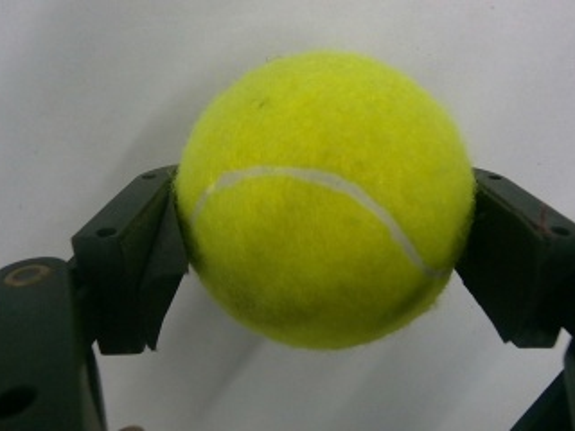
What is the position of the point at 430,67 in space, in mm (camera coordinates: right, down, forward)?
(46, -48, 124)

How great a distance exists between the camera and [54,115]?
0.373 ft

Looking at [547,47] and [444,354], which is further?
[444,354]

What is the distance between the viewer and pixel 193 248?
8.8cm

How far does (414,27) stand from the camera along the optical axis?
0.395 ft

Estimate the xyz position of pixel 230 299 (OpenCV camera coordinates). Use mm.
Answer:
(-12, 18, 86)

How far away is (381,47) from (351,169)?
68mm

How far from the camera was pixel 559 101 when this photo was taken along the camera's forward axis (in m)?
0.132

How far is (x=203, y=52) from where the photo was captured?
0.376 ft

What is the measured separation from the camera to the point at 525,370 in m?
0.158

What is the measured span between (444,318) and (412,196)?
0.091m

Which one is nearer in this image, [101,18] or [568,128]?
[101,18]

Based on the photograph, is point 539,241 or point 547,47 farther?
point 547,47

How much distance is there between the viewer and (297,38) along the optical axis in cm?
11.7

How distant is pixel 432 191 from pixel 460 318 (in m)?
0.091

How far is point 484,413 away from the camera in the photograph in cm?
16.0

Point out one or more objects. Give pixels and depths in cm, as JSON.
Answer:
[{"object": "yellow tennis ball", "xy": [326, 196], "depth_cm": 7.2}]

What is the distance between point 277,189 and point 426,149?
3.2cm
